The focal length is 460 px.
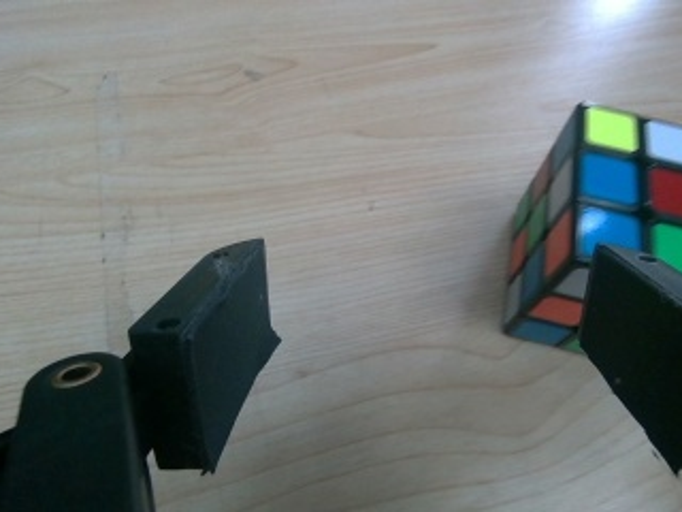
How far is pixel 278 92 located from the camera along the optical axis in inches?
8.43

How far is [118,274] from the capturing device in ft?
0.550

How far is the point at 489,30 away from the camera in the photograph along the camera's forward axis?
24.1cm

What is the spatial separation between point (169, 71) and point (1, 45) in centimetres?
7.7

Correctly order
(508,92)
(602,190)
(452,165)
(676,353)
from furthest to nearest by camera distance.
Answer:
1. (508,92)
2. (452,165)
3. (602,190)
4. (676,353)

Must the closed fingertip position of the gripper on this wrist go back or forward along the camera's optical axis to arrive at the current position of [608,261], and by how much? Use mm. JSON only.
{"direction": "back", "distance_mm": 27}

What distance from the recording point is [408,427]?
14.2 centimetres

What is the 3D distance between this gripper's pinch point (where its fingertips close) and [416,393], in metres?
0.051

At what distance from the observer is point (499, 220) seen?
0.592 ft

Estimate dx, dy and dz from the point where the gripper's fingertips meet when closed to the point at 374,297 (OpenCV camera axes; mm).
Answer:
(-8, 7, 51)

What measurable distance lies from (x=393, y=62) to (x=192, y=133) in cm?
10.1

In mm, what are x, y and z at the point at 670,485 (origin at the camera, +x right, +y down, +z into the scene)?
(101, 70, 132)

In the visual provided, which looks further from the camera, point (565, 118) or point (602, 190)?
point (565, 118)

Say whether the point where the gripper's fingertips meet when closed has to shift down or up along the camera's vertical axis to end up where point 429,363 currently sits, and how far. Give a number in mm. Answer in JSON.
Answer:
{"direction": "down", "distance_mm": 28}

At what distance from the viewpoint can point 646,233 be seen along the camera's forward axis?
11.1 centimetres

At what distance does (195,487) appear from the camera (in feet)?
0.440

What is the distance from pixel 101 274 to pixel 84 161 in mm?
54

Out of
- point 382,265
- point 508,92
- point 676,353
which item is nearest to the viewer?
point 676,353

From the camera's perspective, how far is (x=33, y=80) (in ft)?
0.703

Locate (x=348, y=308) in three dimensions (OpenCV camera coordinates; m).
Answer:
(0.003, 0.018, 0.162)

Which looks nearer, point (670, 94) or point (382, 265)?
point (382, 265)

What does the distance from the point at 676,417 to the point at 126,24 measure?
0.269 m

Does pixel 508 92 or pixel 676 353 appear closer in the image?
pixel 676 353

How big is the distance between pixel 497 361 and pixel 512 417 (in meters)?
0.018

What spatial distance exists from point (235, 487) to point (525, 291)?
103 mm

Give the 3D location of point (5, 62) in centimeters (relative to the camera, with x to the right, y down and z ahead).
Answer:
(-14.8, -8.6, 21.9)

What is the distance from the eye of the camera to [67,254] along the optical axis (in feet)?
0.562
